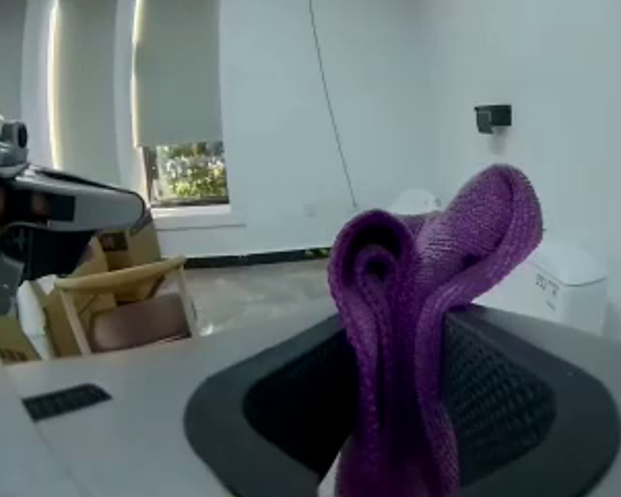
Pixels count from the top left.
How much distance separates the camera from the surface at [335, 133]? 2.20 m.
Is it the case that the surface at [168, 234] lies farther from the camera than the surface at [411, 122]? Yes.
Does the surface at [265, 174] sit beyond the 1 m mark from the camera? Yes.
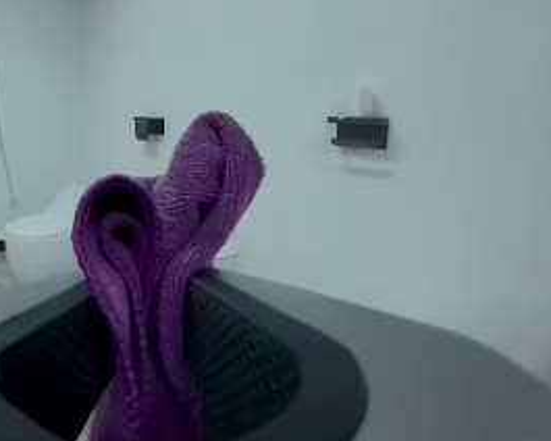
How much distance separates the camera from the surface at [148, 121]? 1.49 m.
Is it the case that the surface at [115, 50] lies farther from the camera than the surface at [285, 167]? Yes.
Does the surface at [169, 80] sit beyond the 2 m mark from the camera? No.
